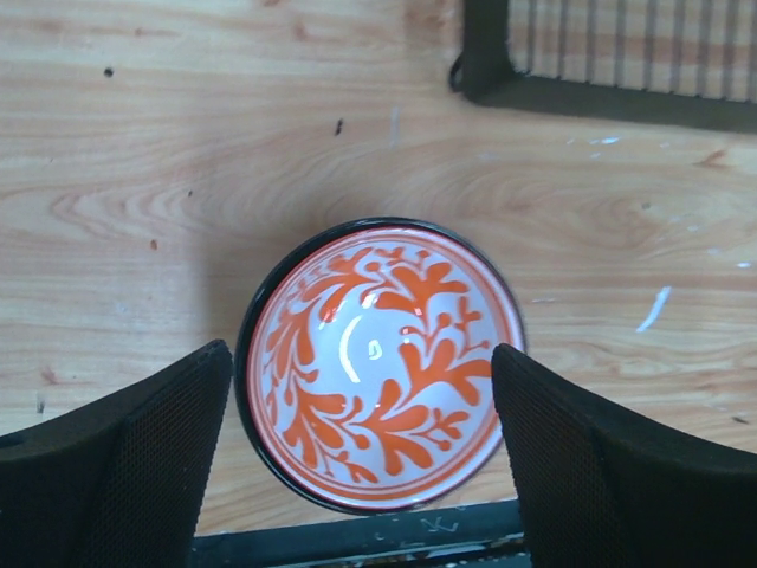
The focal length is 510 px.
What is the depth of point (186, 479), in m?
0.12
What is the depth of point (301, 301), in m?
0.22
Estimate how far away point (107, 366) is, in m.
0.25
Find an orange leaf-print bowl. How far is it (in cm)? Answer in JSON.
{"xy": [379, 320], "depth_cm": 24.9}
